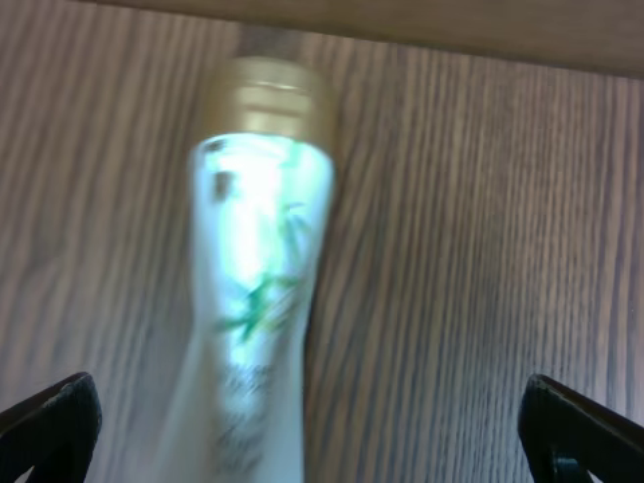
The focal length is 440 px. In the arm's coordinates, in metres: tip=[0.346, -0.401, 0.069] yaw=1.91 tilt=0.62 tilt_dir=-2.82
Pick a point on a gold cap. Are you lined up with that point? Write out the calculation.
Gold cap: at (269, 105)
Spot straight below the gripper: (305, 377)
Gap right in the picture ≈ -0.012 m
Gap up in the picture ≈ 0.082 m
Picture right, in the arm's axes = (cos(yaw), sin(yaw)) = (cos(1.91), sin(1.91)) = (-0.333, 0.943)
Picture up, in the arm's axes = (-sin(yaw), cos(yaw)) = (-0.943, -0.333)
Move = gap right × picture right + gap up × picture up = -0.012 × (-0.333, 0.943) + 0.082 × (-0.943, -0.333) = (-0.073, -0.039) m
Target = tip + move = (0.346, -0.401) + (-0.073, -0.039) = (0.273, -0.440) m
Distance to move = √((-0.073)² + (-0.039)²) = 0.083 m
Lined up (within 0.02 m)? 0.083 ≥ 0.02, so no
